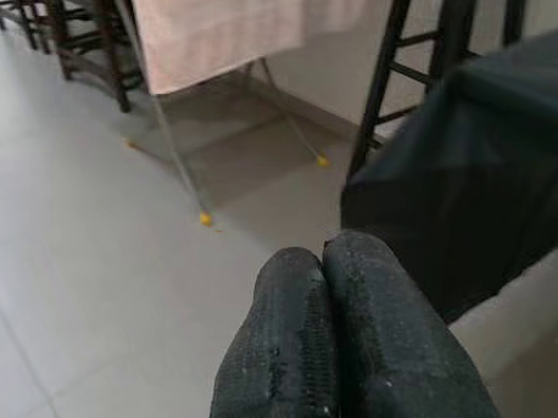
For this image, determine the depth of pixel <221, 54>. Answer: About 863 millimeters from the camera.
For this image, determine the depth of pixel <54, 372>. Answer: About 922 millimeters from the camera.
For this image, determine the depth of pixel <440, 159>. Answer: About 355 millimeters from the camera.
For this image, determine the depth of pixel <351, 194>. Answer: About 393 millimeters from the camera.
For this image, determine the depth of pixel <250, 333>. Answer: About 71 millimeters from the camera.
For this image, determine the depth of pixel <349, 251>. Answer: About 84 millimeters from the camera.
